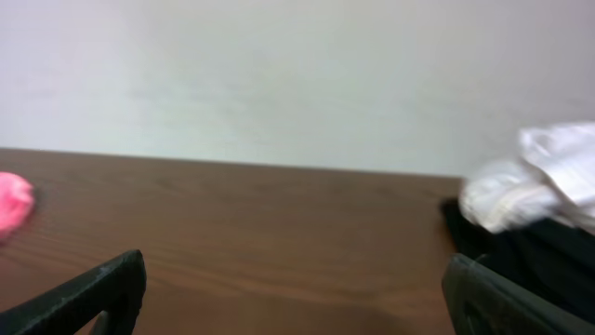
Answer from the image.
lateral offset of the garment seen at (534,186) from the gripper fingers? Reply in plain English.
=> Close to 9.0 in right.
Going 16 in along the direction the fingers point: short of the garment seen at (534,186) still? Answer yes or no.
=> no
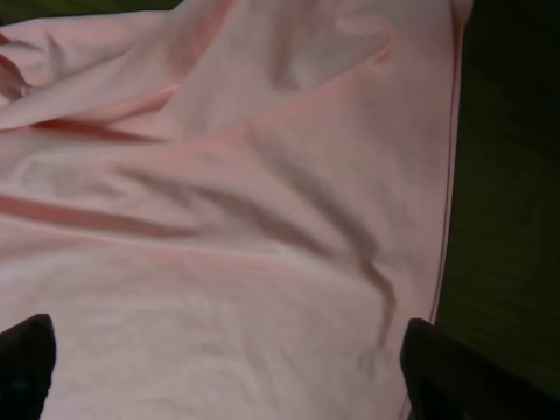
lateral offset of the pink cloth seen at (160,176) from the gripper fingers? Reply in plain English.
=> Close to 1.8 in left.
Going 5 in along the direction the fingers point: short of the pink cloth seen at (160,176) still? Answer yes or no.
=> yes
